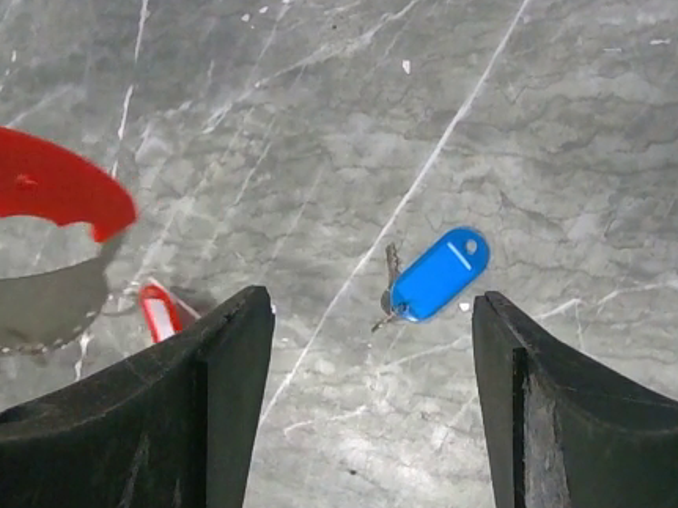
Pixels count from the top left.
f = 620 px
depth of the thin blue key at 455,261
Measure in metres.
It's about 0.258 m away.
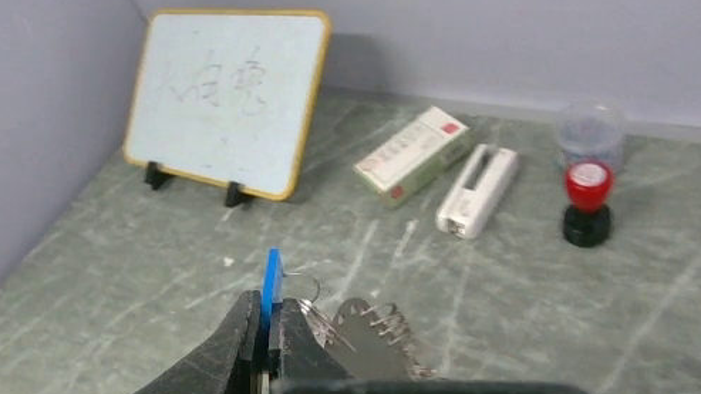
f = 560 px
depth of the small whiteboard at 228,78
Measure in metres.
It's about 0.678 m away.
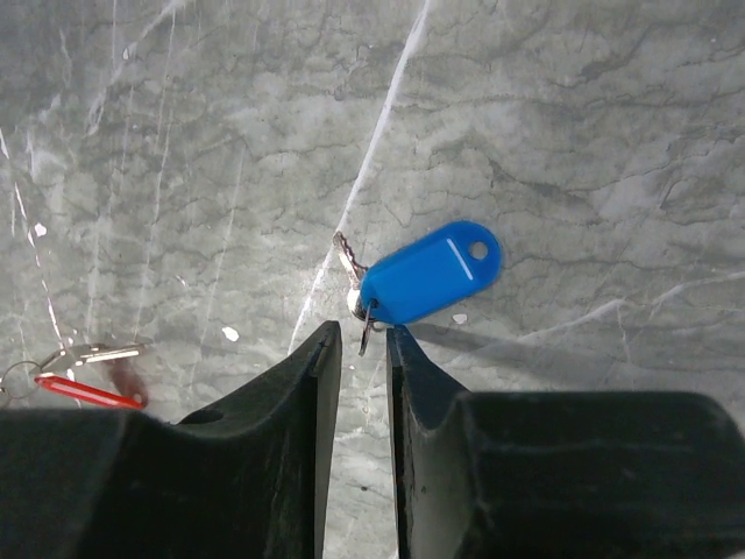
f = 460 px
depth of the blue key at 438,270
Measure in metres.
It's about 0.135 m away.
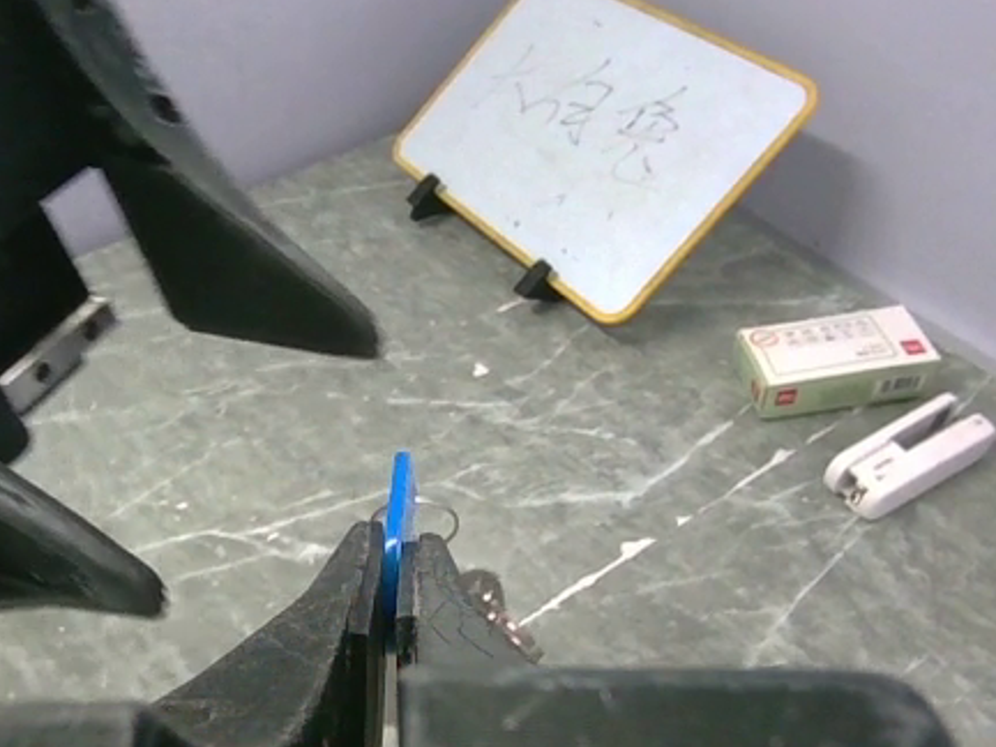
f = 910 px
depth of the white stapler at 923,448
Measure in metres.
It's about 0.527 m away.
